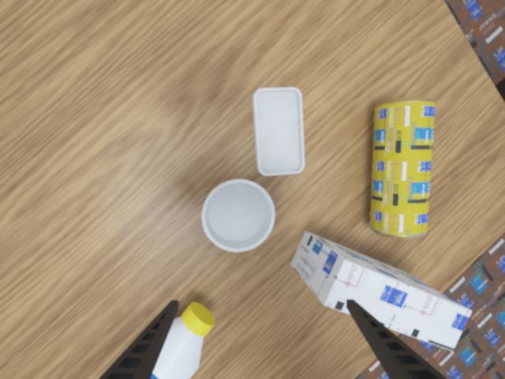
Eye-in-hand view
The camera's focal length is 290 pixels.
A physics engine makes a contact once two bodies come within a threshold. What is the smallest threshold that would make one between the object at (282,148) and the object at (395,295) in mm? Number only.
64

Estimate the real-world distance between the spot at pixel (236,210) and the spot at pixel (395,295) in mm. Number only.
160

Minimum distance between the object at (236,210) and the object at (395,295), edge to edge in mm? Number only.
42

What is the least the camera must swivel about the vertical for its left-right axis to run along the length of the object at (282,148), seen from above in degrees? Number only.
86

